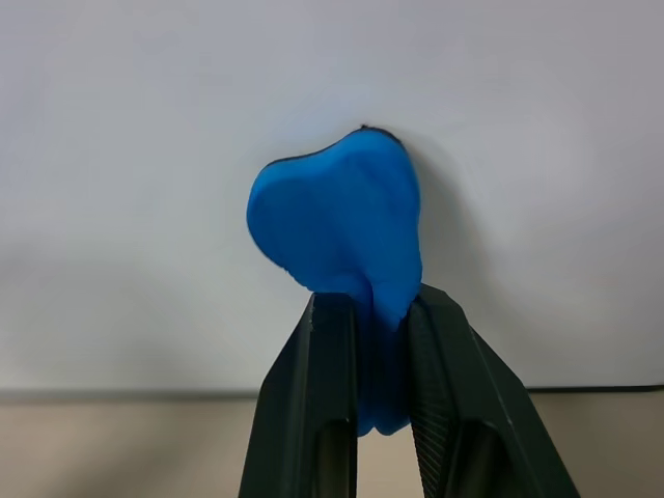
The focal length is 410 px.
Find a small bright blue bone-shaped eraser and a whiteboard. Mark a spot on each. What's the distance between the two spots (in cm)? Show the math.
Small bright blue bone-shaped eraser: pixel (333, 213), depth ≈ 8.4 cm
Whiteboard: pixel (146, 109), depth ≈ 8.8 cm
Gap in the image plane ≈ 4.7 cm
Depth gap = 8.8 - 8.4 = 0.4 cm
Distance = √(gap in the image plane² + depth gap²) = √(4.7² + 0.4²) = 4.7 cm
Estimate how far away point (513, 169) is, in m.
0.09
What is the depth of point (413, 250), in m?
0.08
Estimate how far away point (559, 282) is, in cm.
11.4
